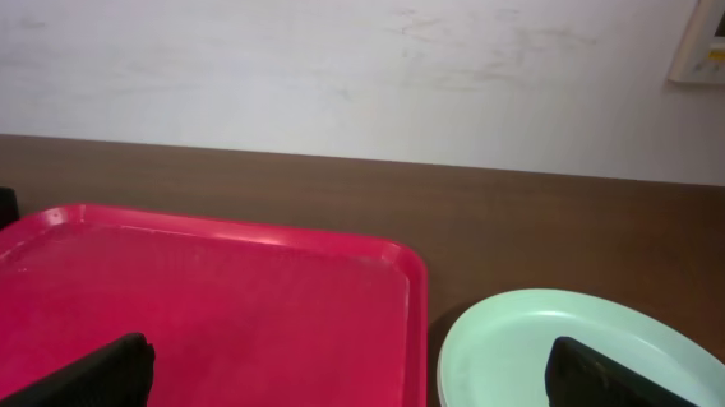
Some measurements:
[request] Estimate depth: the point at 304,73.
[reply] Estimated at 22.6 inches.
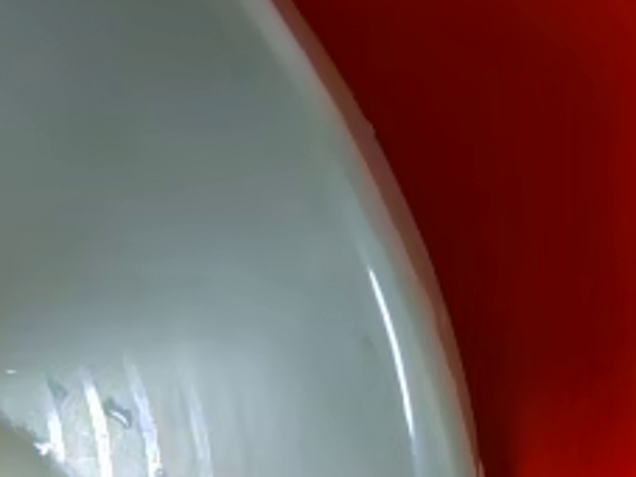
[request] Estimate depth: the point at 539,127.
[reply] Estimated at 3.2 inches.
